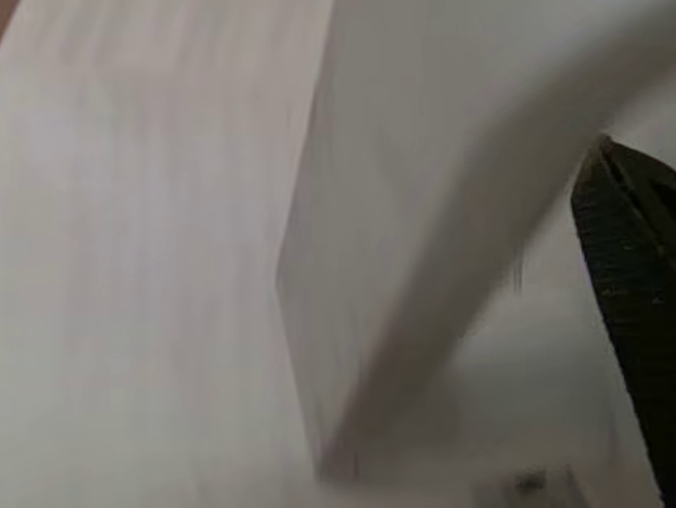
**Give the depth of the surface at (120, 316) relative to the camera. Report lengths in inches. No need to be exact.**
Approx. 9 in.

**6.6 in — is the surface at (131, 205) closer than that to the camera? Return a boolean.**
False

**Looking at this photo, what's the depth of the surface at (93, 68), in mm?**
Approx. 255 mm.

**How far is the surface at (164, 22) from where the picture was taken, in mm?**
Approx. 264 mm.

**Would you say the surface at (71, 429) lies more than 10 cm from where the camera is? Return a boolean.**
True

